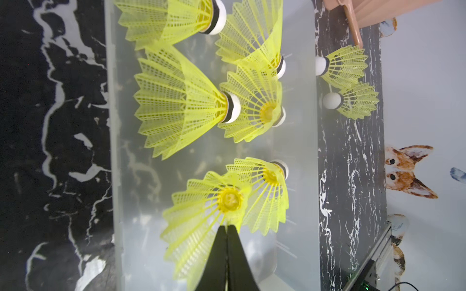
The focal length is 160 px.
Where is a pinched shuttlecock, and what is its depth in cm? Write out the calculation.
Pixel: (340, 68)
Endpoints: (336, 50), (349, 87)
Size in the image = √((349 − 336)² + (87 − 50)²) = 39 px
Actual size ≈ 5.7 cm
Distance = focal length × actual size ÷ size in the image = 160 × 5.7 ÷ 39 = 23.4 cm
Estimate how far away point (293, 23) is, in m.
0.169
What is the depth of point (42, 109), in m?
0.096
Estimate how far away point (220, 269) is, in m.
0.064
